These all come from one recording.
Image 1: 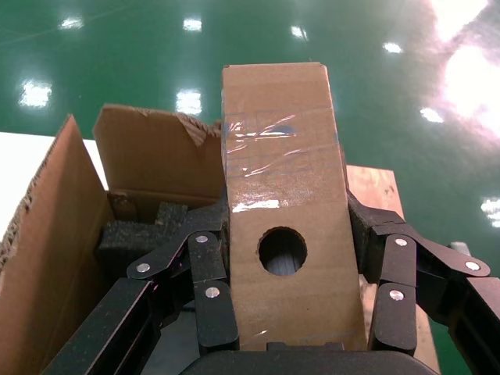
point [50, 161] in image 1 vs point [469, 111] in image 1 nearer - point [50, 161] in image 1
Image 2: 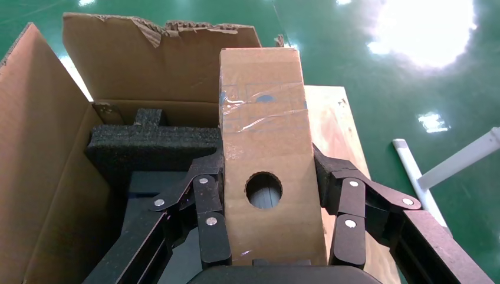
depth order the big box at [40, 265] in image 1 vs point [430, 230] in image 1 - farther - point [430, 230] in image 1
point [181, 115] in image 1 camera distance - 14.9 in
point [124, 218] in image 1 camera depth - 20.3 in
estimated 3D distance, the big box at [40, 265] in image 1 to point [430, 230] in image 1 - 64.8 in
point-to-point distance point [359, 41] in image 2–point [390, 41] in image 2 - 10.9 in
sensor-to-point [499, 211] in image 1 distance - 67.5 in
